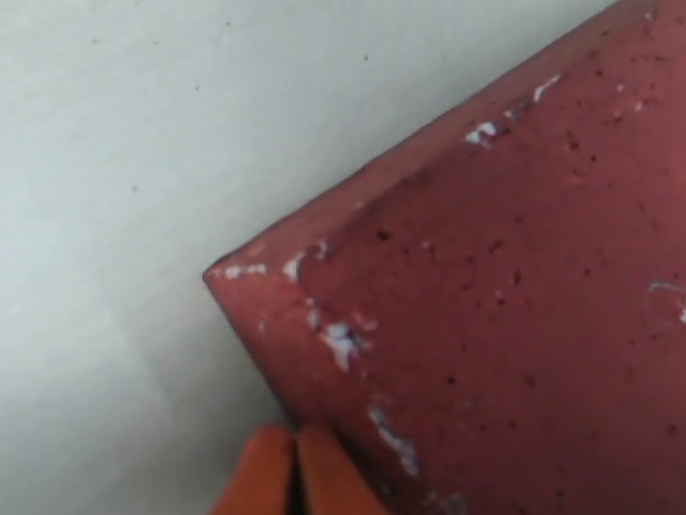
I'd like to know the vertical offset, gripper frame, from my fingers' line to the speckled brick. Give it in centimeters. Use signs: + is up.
3.4
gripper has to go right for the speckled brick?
yep
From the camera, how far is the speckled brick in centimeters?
10.4
